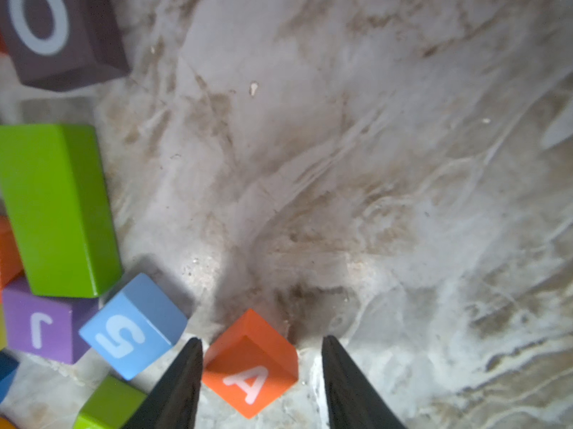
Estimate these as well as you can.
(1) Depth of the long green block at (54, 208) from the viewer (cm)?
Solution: 7.6
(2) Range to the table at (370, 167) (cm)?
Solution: 8.8
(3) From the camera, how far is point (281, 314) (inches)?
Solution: 4.1
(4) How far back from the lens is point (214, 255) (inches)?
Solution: 3.8
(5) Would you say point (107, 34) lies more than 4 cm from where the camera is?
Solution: Yes.
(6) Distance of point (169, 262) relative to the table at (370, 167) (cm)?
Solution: 8.6
